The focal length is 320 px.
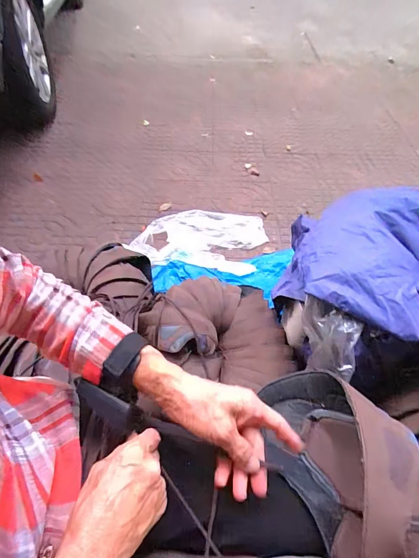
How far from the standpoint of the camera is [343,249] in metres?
0.624

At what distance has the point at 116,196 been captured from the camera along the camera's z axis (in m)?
1.363

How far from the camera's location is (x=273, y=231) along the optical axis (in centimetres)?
119.8

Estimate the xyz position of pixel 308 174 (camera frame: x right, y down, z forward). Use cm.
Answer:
(43.1, -45.8, 141.0)

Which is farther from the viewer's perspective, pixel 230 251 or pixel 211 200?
pixel 211 200

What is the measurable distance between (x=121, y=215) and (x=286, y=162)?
2.755 ft

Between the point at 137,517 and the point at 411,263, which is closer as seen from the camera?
the point at 137,517

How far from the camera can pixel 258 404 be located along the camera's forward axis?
322mm

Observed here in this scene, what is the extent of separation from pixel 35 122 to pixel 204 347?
1.229 metres

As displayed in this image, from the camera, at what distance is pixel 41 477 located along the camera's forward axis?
300 millimetres

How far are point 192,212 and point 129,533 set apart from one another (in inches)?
40.72

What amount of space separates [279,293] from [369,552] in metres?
0.503

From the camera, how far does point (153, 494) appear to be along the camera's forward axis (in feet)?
0.904

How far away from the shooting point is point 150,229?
114.3 centimetres

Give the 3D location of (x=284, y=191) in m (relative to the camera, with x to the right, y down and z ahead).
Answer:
(0.318, -0.370, 1.363)

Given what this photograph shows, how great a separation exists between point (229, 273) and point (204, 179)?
0.597m

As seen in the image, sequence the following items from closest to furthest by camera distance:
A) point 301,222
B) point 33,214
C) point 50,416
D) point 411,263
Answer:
point 50,416, point 411,263, point 301,222, point 33,214

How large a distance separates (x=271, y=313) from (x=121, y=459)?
0.545 m

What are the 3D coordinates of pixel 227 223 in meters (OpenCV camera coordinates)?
(0.067, -0.204, 1.176)

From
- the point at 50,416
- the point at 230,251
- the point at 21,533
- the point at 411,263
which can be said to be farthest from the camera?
the point at 230,251

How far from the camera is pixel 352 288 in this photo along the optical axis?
23.31 inches

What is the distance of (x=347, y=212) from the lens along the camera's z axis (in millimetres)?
698
